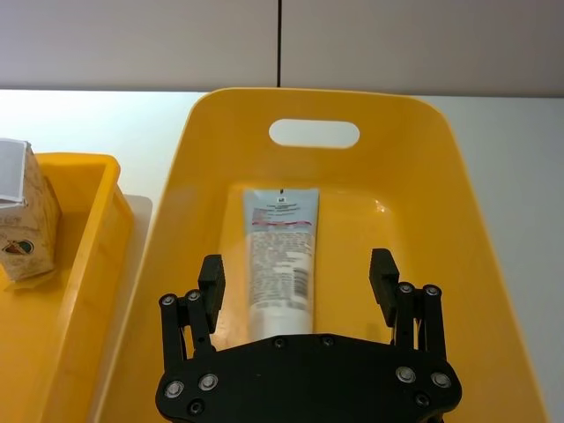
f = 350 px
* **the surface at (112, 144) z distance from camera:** 16 inches
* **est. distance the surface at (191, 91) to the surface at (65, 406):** 15 inches
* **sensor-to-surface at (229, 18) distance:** 15 inches
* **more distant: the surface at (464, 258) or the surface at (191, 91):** the surface at (191, 91)
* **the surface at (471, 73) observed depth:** 17 inches
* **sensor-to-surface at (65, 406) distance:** 8 inches
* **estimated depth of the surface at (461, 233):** 10 inches
